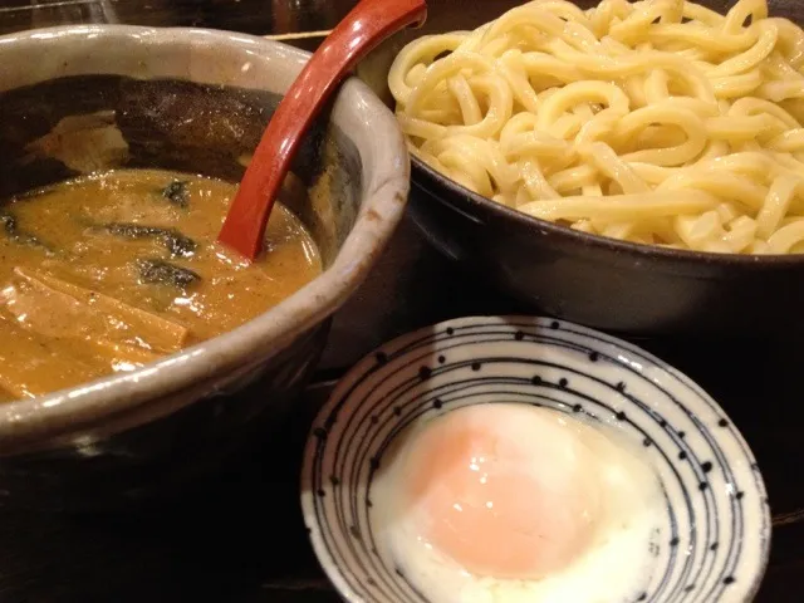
**Question:** Checking: how far is the egg yolk at (504, 490) from my camera right now? Answer in a sentence.
**Answer:** The distance between the camera and the egg yolk at (504, 490) comes out to 28.8 cm.

**Question:** Grasp planning: width of the egg yolk at (504, 490)? Answer in a sentence.
**Answer:** The physical width of the egg yolk at (504, 490) comes out to 4.2 cm.

**Question:** Please estimate the real-world length of the seaweed piece in soup at (157, 234), taking its longest visible dimension. Answer in a sentence.
**Answer:** The overall length of the seaweed piece in soup at (157, 234) works out to 2.5 cm.

